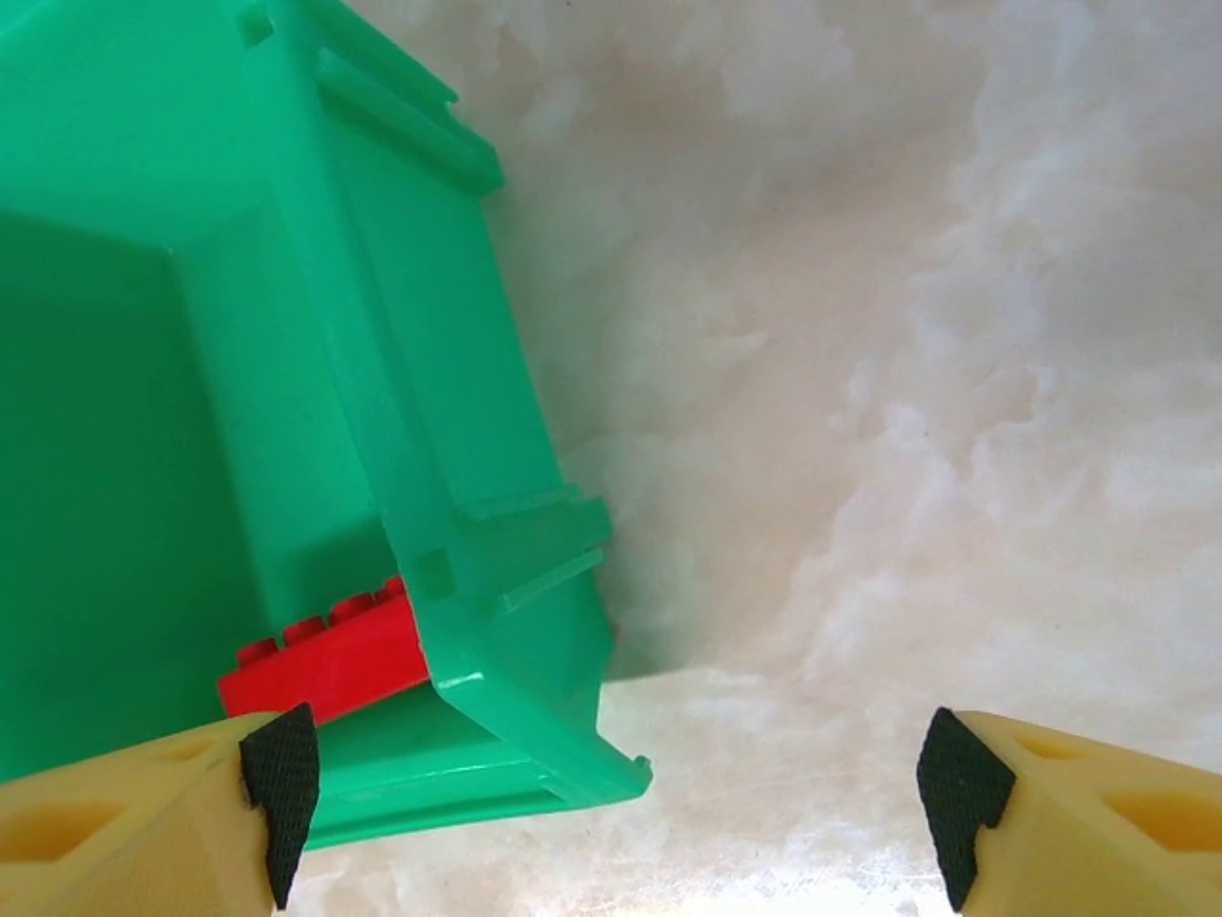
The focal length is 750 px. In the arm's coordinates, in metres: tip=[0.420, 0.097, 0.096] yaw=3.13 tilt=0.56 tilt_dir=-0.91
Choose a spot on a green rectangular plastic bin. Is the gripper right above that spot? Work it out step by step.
Green rectangular plastic bin: at (273, 409)
Spot straight below the gripper: (747, 611)
Error right in the picture ≈ -0.132 m
Error up in the picture ≈ 0.049 m
Picture right, in the arm's axes = (cos(yaw), sin(yaw)) = (cos(3.13), sin(3.13)) = (-1.000, 0.012)
Picture up, in the arm's axes = (-sin(yaw), cos(yaw)) = (-0.012, -1.000)
Move = error right * picture right + error up * picture up = -0.132 * (-1.000, 0.012) + 0.049 * (-0.012, -1.000) = (0.131, -0.051) m
Target = tip + move = (0.420, 0.097) + (0.131, -0.051) = (0.551, 0.046) m
Length of the move = sqrt(0.131^2 + (-0.051)^2) = 0.141 m
Lined up (within 0.02 m)? 0.141 >= 0.02, so no
